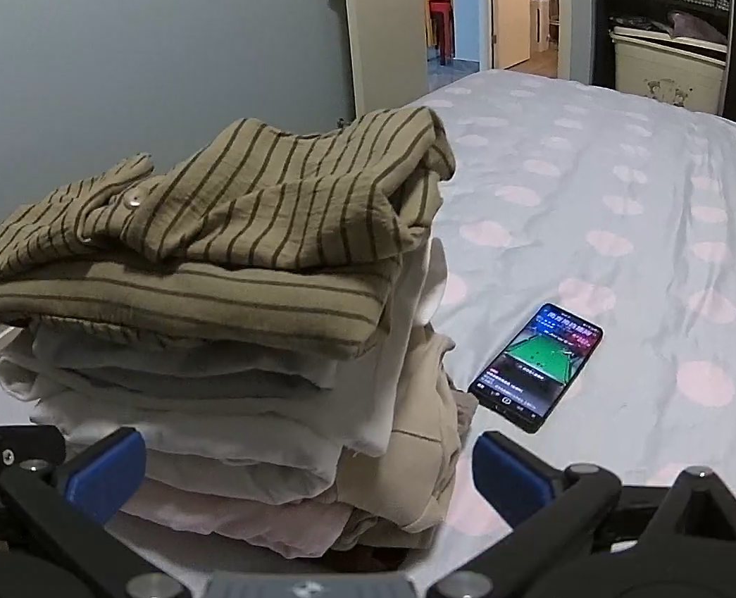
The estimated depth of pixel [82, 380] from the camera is 27.8 centimetres.
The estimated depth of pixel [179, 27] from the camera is 136.5 centimetres.
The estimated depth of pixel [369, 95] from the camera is 202.9 centimetres.
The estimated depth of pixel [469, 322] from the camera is 54.0 centimetres.
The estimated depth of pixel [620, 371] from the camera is 47.7 centimetres.
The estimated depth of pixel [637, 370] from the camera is 47.7 centimetres.
